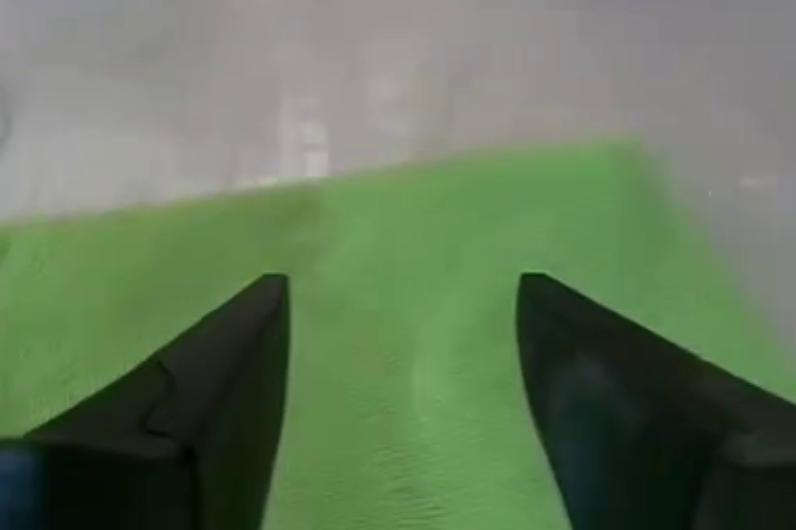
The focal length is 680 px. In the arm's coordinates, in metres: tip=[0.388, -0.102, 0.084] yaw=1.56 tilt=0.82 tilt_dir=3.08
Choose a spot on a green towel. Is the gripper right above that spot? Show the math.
Green towel: at (408, 229)
Spot straight below the gripper: (369, 408)
Error right in the picture ≈ 0.013 m
Error up in the picture ≈ 0.056 m
Picture right, in the arm's axes = (cos(yaw), sin(yaw)) = (cos(1.56), sin(1.56)) = (0.011, 1.000)
Picture up, in the arm's axes = (-sin(yaw), cos(yaw)) = (-1.000, 0.011)
Move = error right × picture right + error up × picture up = 0.013 × (0.011, 1.000) + 0.056 × (-1.000, 0.011) = (-0.056, 0.014) m
New position = tip + move = (0.388, -0.102) + (-0.056, 0.014) = (0.332, -0.088) m
Length of the move = √((-0.056)² + 0.014²) = 0.058 m
Lined up (within 0.02 m)? 0.058 ≥ 0.02, so no
